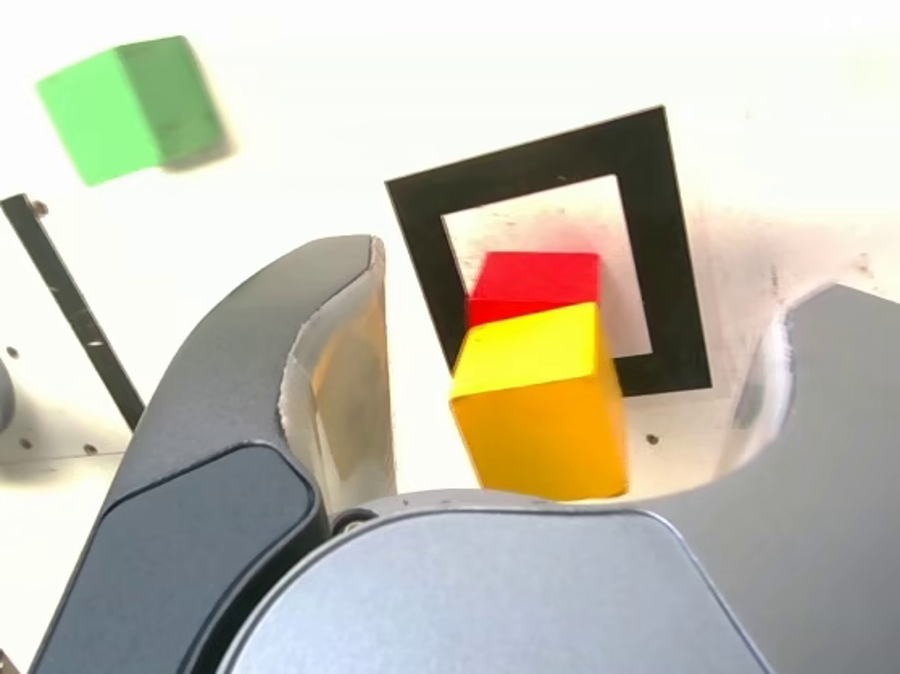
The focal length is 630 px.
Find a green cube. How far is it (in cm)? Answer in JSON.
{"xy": [131, 107], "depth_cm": 20.8}
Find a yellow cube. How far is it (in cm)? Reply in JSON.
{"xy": [536, 389], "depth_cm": 16.4}
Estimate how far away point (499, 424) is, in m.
0.172
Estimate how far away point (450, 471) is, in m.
0.292
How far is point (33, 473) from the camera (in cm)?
39.5
